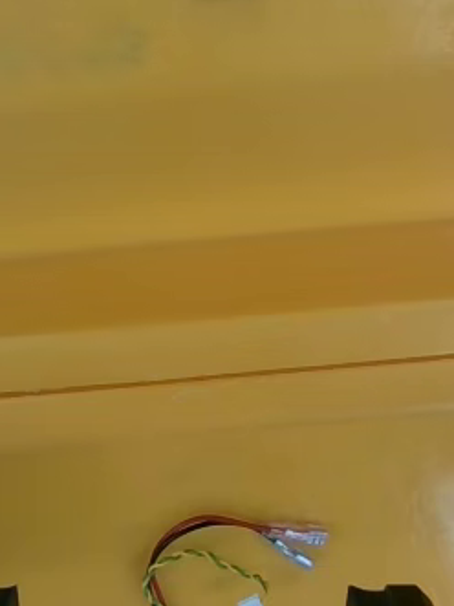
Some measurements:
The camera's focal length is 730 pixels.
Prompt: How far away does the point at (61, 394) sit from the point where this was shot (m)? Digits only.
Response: 0.186

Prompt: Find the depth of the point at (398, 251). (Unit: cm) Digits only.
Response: 21.9

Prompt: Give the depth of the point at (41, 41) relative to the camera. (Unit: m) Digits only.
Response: 0.217

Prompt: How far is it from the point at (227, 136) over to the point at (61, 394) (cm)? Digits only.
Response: 9.8

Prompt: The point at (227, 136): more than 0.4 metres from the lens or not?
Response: nope

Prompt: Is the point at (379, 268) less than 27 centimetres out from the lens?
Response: yep

